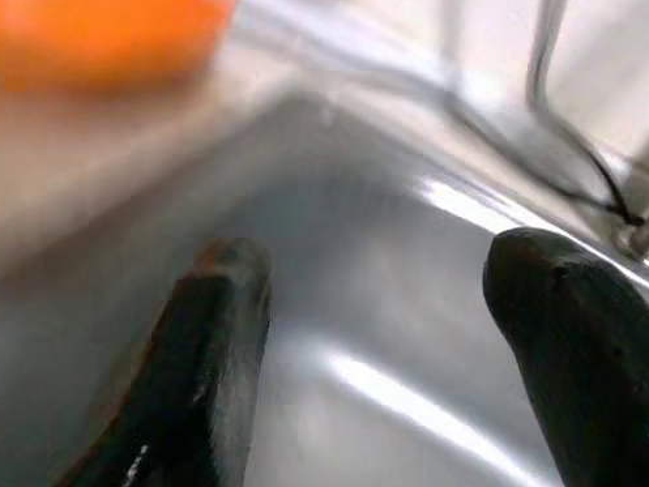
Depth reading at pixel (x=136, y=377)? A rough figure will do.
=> 6 cm
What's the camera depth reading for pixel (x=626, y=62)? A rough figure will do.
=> 34 cm
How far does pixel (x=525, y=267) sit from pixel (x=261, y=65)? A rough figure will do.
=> 31 cm
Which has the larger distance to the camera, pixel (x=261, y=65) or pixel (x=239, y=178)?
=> Pixel (x=261, y=65)
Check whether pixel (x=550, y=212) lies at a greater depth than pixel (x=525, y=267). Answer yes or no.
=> Yes
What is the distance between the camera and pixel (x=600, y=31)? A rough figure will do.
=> 34 cm
